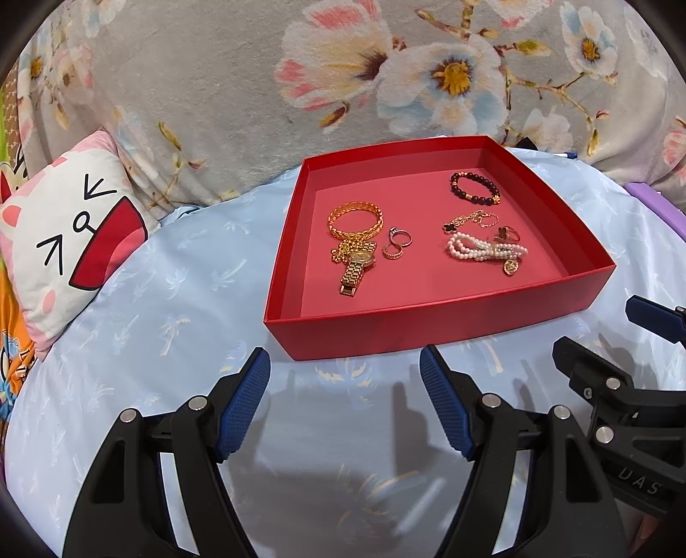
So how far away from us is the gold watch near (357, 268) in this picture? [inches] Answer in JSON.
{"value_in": 8.2}
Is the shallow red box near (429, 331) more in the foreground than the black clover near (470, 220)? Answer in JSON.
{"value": true}
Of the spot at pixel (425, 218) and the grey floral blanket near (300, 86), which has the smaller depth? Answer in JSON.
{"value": "spot at pixel (425, 218)"}
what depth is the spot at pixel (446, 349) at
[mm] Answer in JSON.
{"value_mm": 155}
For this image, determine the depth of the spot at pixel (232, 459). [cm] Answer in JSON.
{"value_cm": 12.0}
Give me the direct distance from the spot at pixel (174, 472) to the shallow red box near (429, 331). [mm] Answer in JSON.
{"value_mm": 188}
